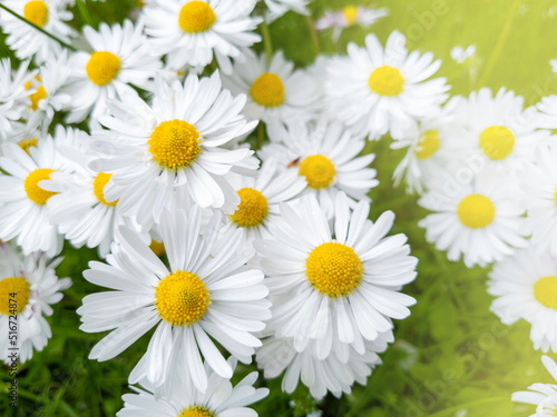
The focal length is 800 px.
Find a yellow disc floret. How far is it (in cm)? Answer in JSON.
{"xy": [182, 298], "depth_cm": 10.3}
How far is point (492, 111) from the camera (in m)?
0.136
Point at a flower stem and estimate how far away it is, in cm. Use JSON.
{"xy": [313, 33], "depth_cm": 16.5}
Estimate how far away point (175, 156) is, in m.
0.106
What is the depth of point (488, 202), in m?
0.134
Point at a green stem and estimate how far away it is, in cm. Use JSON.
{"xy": [266, 40], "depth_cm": 14.4}
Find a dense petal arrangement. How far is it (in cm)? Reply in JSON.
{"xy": [178, 299], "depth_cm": 10.3}
